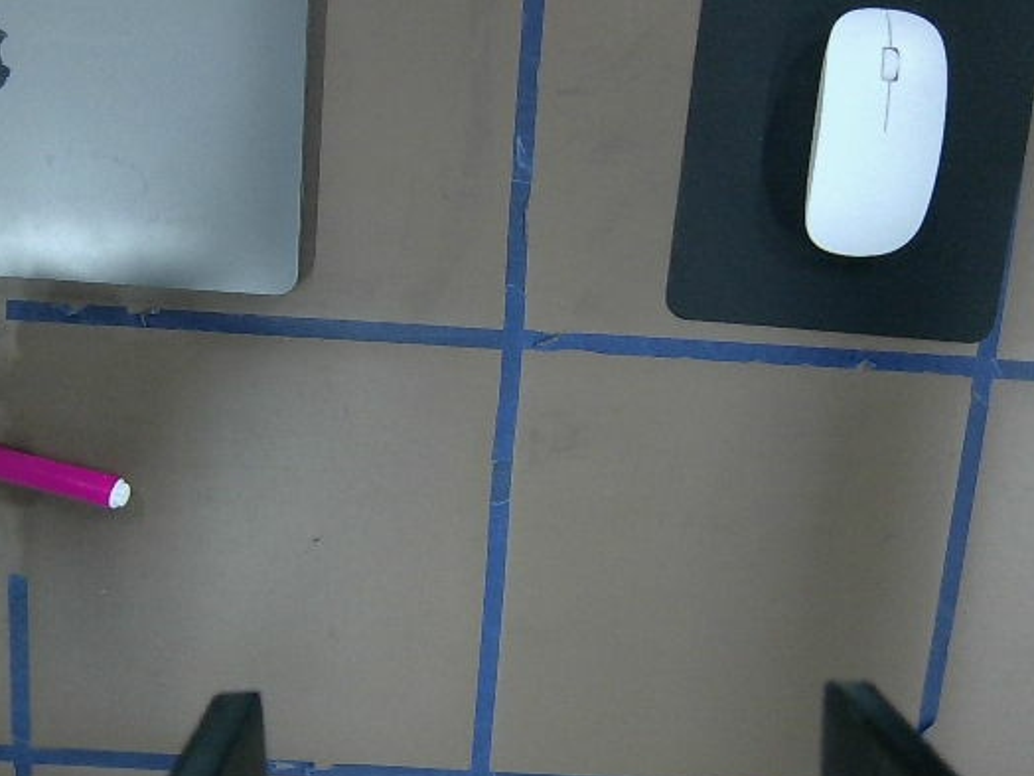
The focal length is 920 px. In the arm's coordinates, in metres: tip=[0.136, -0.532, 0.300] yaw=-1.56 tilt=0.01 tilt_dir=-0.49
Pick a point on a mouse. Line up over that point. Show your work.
Mouse: pixel (885, 72)
Where the gripper would land: (491, 431)
Error right in the picture ≈ 0.181 m
Error up in the picture ≈ 0.165 m
Picture right, in the arm's axes = (cos(yaw), sin(yaw)) = (cos(-1.56), sin(-1.56)) = (0.011, -1.000)
Picture up, in the arm's axes = (-sin(yaw), cos(yaw)) = (1.000, 0.011)
Move = error right × picture right + error up × picture up = 0.181 × (0.011, -1.000) + 0.165 × (1.000, 0.011) = (0.167, -0.179) m
New position = tip + move = (0.136, -0.532) + (0.167, -0.179) = (0.303, -0.711) m
Distance to move = √(0.167² + (-0.179)²) = 0.245 m
Lined up before moving (within 0.02 m)? 0.245 ≥ 0.02, so no
